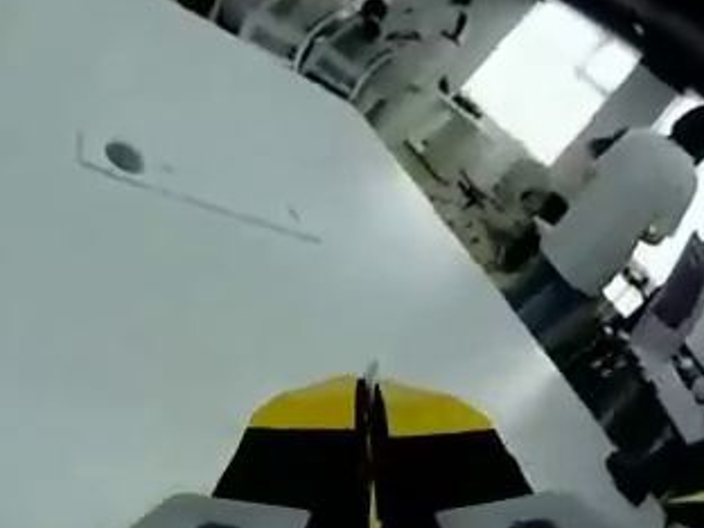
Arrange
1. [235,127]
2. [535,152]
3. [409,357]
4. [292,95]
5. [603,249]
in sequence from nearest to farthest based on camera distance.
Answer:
[409,357]
[235,127]
[292,95]
[603,249]
[535,152]

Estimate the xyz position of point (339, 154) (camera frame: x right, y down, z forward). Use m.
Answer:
(-0.023, -0.197, 0.849)

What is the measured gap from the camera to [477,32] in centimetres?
526.9

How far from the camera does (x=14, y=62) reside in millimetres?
351

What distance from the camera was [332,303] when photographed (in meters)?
0.49

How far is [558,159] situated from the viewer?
469.6 centimetres

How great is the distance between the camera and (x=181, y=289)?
0.35 meters

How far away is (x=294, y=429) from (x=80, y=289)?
25.4 cm

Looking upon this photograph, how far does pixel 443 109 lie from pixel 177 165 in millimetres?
4570

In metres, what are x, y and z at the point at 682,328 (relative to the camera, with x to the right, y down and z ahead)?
(0.744, 0.191, 0.904)

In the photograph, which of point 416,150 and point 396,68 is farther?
point 416,150

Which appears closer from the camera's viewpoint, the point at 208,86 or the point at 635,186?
the point at 208,86

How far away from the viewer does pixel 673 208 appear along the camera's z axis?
160.7 centimetres

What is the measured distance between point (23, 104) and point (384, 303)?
436 mm

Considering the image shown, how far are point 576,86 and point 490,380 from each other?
200.42 inches

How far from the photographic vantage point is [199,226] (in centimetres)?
42.0

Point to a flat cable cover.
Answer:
(192,179)

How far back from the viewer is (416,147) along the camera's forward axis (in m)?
4.99
